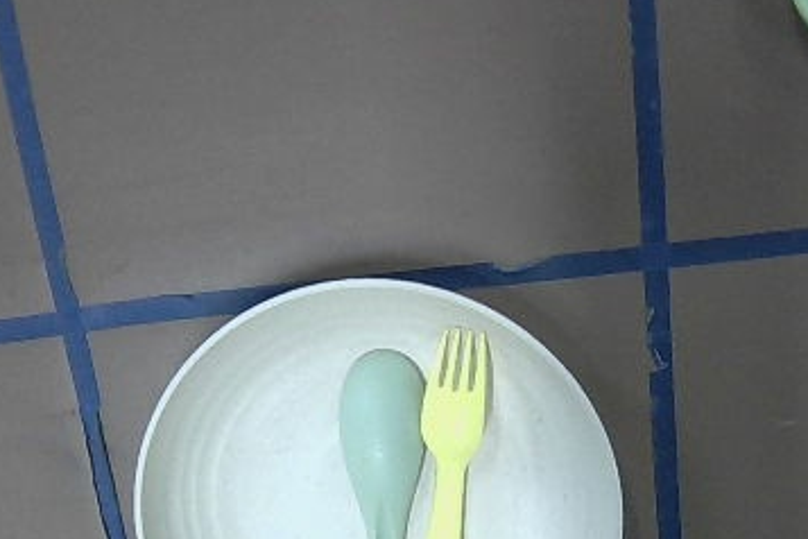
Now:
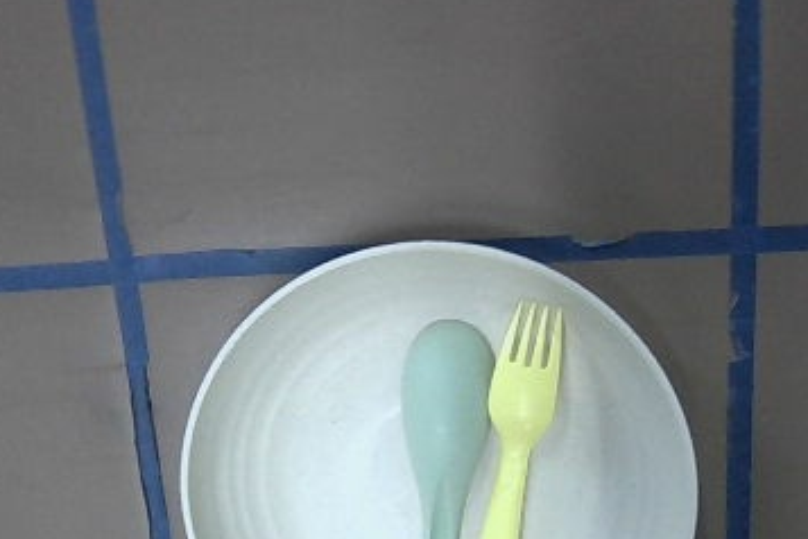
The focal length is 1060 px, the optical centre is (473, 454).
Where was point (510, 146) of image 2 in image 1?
[425, 182]
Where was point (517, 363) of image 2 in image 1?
[445, 387]
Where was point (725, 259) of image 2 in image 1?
[638, 276]
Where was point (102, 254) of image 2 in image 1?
[50, 307]
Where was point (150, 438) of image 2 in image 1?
[107, 478]
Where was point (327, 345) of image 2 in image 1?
[267, 380]
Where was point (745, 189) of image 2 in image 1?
[651, 210]
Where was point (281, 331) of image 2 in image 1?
[222, 370]
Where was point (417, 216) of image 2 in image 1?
[343, 253]
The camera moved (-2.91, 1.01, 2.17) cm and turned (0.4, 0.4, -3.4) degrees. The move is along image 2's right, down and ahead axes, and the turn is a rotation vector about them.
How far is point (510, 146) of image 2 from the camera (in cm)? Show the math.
In image 1: (425, 182)
Lens distortion: small
Corrected for the turn = (425, 182) rotated by (-0.4, -0.4, 3.4) degrees = (434, 187)
Shift in x = 434 − 510 = -76 px
Pixels from centre = 434 − 473 = -39 px
Depth = (focal length × move right − pixels from centre × move ahead) / shift = (1060 × (-2.91) − (-39) × 2.17) / (-76) = (-3084.6 − (-84.63)) / (-76) = -2999.97 / (-76) = 39.5 cm
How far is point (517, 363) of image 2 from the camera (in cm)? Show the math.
In image 1: (445, 387)
Lens distortion: small
Corrected for the turn = (445, 387) rotated by (-0.4, -0.4, 3.4) degrees = (441, 393)
Shift in x = 441 − 517 = -76 px
Pixels from centre = 441 − 473 = -32 px
Depth = (focal length × move right − pixels from centre × move ahead) / shift = (1060 × (-2.91) − (-32) × 2.17) / (-76) = (-3084.6 − (-69.44)) / (-76) = -3015.16 / (-76) = 39.7 cm
